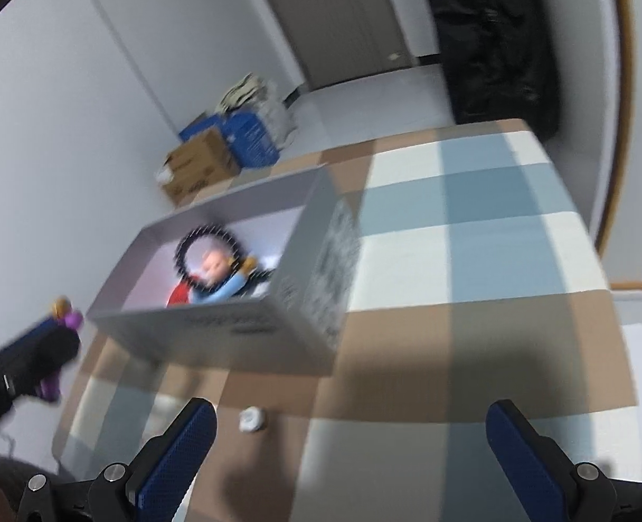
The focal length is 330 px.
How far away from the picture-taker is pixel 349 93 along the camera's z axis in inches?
77.27

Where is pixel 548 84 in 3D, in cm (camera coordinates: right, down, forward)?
(29.1, -25.5, 31.2)

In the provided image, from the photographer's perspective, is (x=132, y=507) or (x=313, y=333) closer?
(x=132, y=507)

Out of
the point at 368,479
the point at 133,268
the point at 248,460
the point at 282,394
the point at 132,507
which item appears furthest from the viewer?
the point at 133,268

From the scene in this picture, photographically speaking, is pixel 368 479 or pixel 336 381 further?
pixel 336 381

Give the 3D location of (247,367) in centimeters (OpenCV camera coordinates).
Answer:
(-4.1, 5.8, 17.0)

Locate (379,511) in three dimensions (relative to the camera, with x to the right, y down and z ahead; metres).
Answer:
(0.021, 0.096, 0.097)

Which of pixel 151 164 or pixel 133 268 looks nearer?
pixel 133 268

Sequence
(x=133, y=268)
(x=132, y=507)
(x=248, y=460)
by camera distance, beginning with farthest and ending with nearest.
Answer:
1. (x=133, y=268)
2. (x=248, y=460)
3. (x=132, y=507)

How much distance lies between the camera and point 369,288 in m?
0.18

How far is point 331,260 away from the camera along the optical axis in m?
0.17

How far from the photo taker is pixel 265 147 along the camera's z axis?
142.6 cm

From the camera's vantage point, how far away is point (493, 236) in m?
0.17

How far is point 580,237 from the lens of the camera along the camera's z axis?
143 millimetres

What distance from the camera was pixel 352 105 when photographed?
1.75 m

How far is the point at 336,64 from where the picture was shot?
2184mm

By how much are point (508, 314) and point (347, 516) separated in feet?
0.39

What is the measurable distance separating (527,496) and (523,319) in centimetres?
9.0

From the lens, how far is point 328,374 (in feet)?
0.50

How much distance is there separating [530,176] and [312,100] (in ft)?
7.38

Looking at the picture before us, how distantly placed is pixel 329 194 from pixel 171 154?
1258 mm

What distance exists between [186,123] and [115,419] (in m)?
1.47

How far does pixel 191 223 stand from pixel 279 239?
7.4 cm
